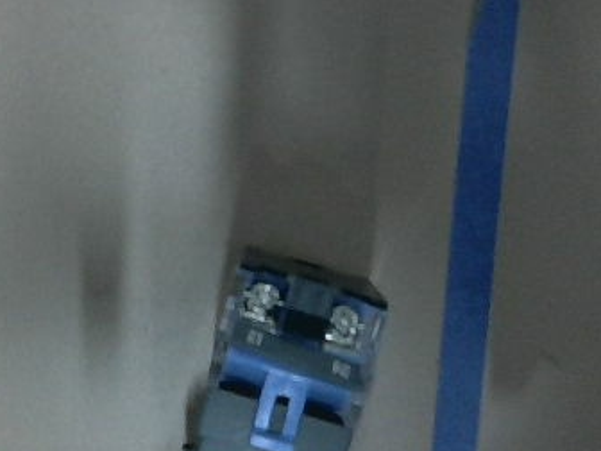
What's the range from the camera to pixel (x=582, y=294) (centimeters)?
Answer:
~19.2 centimeters.
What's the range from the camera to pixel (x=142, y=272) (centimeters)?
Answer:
~19.0 centimeters.
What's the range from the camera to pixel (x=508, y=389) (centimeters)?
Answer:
~19.5 centimeters.
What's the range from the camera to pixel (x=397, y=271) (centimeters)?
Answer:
~19.0 centimeters.
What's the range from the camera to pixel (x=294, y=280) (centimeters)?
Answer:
~15.6 centimeters.
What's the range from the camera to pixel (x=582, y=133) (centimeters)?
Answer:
~18.5 centimeters.
